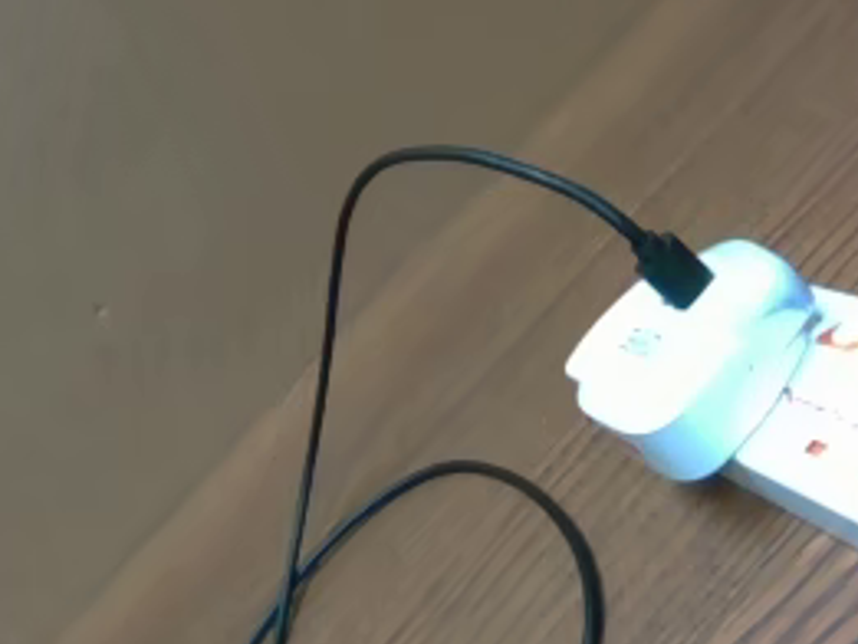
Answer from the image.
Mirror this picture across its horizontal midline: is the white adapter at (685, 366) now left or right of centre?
right
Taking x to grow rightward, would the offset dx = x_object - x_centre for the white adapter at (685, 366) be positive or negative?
positive
